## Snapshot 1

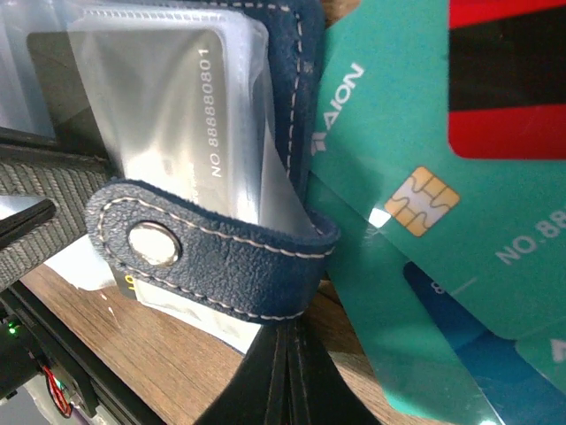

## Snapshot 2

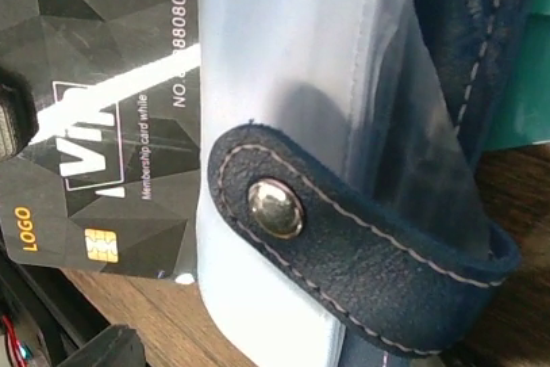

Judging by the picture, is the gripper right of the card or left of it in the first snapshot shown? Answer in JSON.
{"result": "left"}

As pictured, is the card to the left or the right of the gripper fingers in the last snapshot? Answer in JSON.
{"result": "left"}

